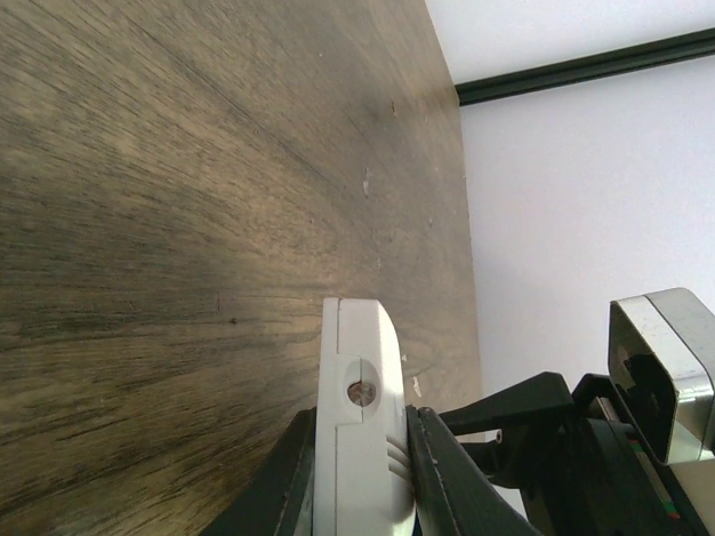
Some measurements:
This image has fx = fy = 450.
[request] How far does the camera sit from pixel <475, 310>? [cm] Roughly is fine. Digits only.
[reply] 68
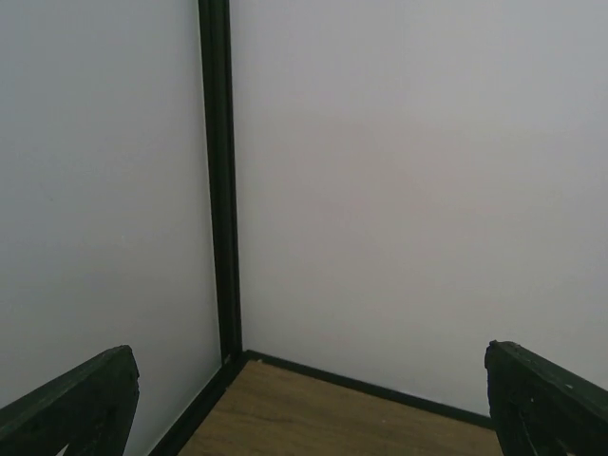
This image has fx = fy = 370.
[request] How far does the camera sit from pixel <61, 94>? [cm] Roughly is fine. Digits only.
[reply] 33
